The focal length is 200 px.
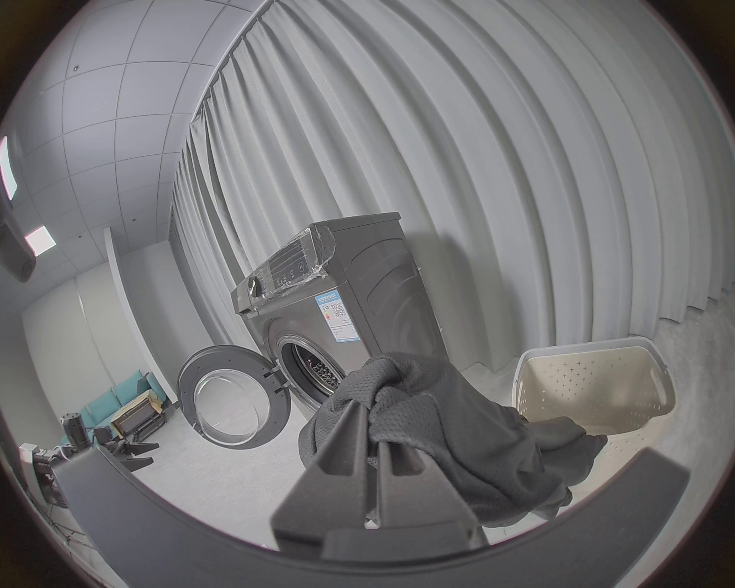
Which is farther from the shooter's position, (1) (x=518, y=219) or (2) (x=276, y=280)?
(1) (x=518, y=219)

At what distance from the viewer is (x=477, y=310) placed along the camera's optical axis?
30.78 inches

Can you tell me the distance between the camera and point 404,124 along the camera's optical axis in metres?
0.625

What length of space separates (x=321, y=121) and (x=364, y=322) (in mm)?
1008

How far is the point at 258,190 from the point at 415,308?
49.63 inches

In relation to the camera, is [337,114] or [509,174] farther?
[337,114]

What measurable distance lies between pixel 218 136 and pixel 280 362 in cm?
192.4

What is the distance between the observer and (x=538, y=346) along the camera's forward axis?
0.695 meters

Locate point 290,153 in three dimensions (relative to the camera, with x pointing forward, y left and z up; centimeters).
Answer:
(90.6, 42.2, 76.4)

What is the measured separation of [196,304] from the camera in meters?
3.147

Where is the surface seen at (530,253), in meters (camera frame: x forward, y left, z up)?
(0.588, -0.587, 0.145)

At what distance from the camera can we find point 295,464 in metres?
0.745

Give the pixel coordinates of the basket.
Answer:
(596,383)

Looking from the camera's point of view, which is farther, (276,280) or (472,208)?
(472,208)

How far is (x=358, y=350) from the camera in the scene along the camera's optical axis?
0.399 meters

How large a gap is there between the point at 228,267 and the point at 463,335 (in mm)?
1771

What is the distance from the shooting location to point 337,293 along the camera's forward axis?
0.367 metres

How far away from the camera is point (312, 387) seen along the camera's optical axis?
0.713 metres
